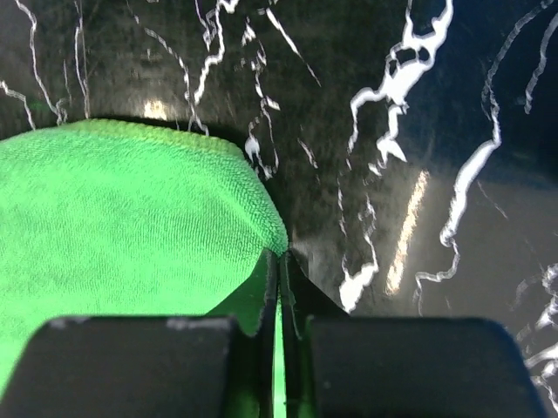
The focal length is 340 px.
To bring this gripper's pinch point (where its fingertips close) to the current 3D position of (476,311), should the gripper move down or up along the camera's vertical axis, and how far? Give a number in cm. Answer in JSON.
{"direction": "down", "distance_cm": 3.1}

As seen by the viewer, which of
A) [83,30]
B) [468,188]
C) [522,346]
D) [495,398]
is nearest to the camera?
[495,398]

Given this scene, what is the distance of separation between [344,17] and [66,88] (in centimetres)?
11.1

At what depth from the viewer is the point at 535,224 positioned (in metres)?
0.153

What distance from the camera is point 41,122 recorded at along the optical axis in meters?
0.139

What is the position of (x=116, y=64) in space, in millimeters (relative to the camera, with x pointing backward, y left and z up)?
(-130, 64, 57)

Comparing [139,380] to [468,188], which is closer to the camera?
[139,380]

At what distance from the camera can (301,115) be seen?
0.136m

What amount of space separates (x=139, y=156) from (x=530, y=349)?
0.220 meters

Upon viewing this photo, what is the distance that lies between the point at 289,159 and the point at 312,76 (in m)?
0.034

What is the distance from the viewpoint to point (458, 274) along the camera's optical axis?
6.49 inches

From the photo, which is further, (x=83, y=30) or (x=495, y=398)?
(x=83, y=30)

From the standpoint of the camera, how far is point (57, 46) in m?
0.128

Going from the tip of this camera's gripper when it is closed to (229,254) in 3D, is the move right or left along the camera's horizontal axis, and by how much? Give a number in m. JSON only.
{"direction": "left", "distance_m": 0.022}

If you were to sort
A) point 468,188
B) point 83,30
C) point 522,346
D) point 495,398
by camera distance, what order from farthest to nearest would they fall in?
point 522,346
point 468,188
point 83,30
point 495,398

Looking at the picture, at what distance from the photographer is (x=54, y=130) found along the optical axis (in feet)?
0.445

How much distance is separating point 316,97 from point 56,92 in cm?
10.3

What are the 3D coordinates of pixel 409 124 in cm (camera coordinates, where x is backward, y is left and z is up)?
(-13.7, -5.1, 3.6)

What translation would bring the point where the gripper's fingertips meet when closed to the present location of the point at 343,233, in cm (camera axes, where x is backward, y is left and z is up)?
(-0.8, -3.0, 1.0)

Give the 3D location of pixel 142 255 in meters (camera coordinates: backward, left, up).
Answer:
(-0.157, 0.065, -0.020)

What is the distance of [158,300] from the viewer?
16.8 centimetres

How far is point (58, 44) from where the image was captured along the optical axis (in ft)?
0.418

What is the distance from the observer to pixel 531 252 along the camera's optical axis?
0.522 feet

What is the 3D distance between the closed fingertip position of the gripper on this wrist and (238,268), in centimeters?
2.0

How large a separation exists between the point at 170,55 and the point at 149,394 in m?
0.128

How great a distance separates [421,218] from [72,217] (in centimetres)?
15.5

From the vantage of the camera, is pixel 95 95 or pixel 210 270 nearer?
pixel 95 95
